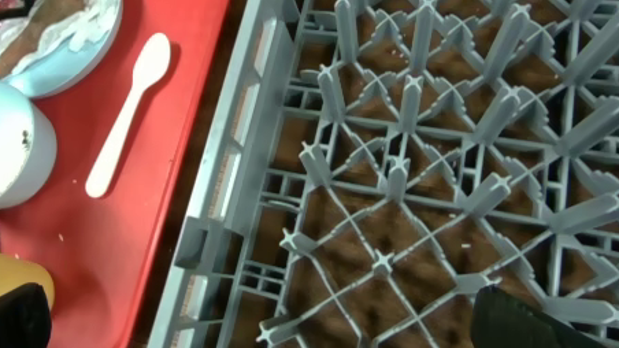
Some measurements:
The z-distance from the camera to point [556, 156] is 0.322 m.
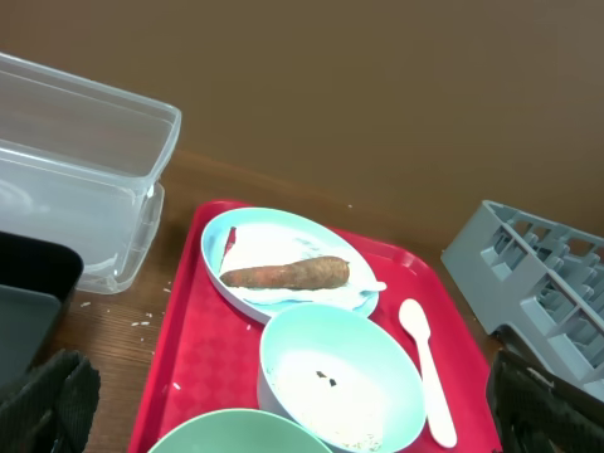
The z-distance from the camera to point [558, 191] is 0.682 m.
